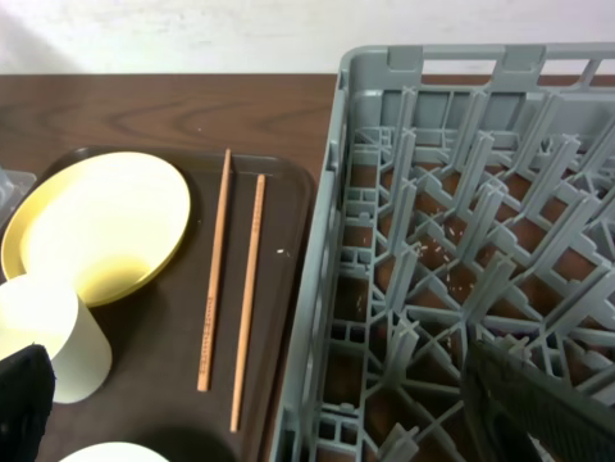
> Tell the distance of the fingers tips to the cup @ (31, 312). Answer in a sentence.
The distance from the fingertips to the cup @ (31, 312) is 24.4 cm.
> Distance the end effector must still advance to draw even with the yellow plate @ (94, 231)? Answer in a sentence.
Projected onto the approach axis, the distance from the fingertips to the yellow plate @ (94, 231) comes to 30.1 cm.
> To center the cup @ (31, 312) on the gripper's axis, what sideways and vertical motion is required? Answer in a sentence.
The sideways and vertical offset from the gripper's axis to the cup @ (31, 312) is 15.1 cm to the left and 10.0 cm down.
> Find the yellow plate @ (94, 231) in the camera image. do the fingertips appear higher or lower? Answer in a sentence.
In the camera image, the fingertips appear lower than the yellow plate @ (94, 231).
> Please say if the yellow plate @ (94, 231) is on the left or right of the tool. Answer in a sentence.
To reach the yellow plate @ (94, 231), the hand has to go left.
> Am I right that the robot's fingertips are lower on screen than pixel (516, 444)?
No.
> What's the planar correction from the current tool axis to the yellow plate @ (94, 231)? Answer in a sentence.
The sideways and vertical offset from the gripper's axis to the yellow plate @ (94, 231) is 15.5 cm to the left and 10.3 cm down.
